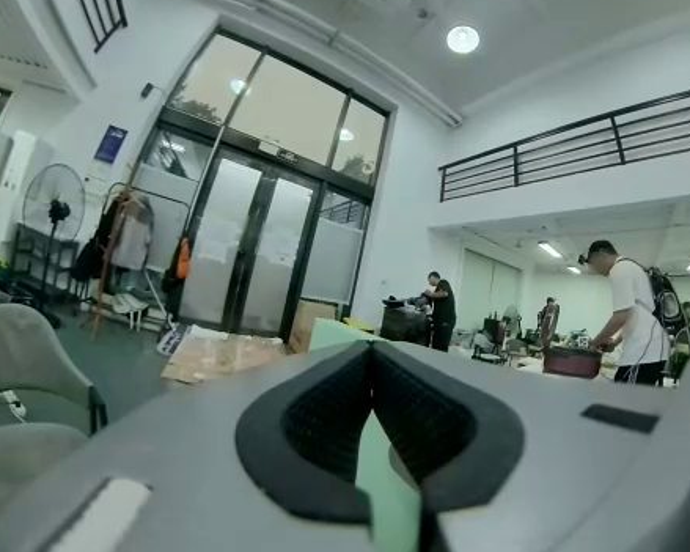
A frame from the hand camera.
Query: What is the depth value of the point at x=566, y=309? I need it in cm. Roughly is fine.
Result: 491 cm or so.
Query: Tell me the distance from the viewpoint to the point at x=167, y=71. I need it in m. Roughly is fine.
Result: Maybe 1.92 m.
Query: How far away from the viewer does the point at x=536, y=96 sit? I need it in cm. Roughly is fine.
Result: Depth: 236 cm.
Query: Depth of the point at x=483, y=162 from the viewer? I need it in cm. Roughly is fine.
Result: I'd say 320 cm.
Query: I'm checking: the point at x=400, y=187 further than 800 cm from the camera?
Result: No.
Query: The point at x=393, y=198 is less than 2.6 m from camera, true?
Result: No.
